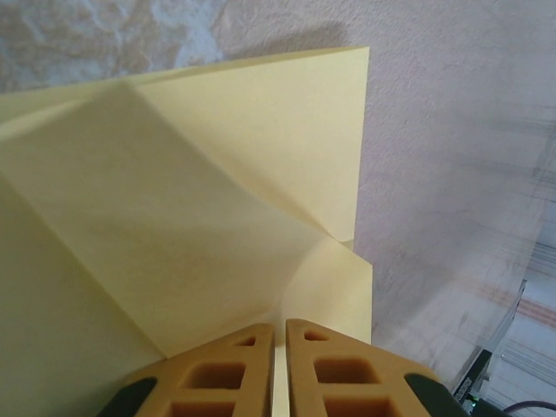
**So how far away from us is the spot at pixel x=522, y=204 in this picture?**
Around 33 centimeters.

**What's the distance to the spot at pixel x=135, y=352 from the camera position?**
Around 6 centimeters.

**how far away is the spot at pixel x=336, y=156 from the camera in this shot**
It's about 8 centimeters away.

